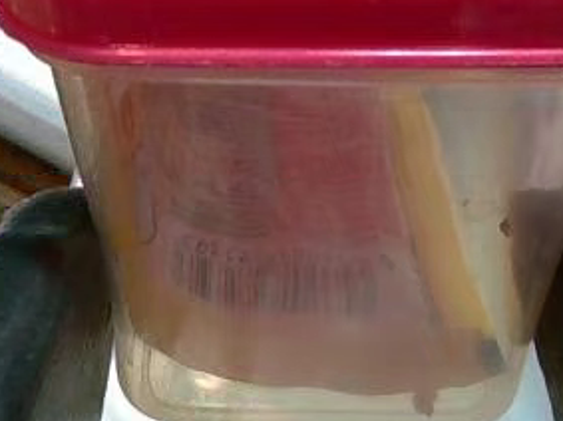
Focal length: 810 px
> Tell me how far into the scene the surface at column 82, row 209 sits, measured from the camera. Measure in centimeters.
approximately 8.6 cm
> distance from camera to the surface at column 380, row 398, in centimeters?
approximately 10.2 cm
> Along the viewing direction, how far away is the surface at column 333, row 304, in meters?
approximately 0.092 m
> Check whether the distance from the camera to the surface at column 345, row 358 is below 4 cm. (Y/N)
N
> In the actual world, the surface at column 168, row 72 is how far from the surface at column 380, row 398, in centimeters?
approximately 5.6 cm
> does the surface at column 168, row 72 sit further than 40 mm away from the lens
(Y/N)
Y
